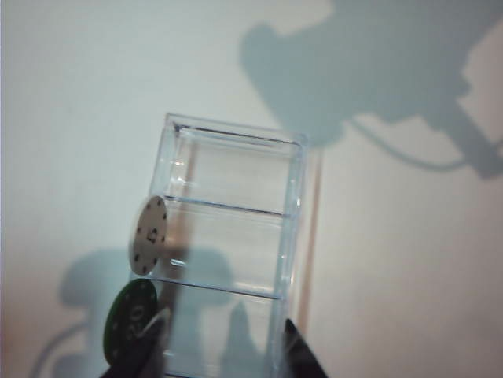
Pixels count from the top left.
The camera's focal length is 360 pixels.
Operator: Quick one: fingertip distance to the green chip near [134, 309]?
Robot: Roughly 8.3 cm.
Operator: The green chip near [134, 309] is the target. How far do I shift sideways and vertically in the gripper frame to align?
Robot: Left 4.7 cm, down 4.6 cm.
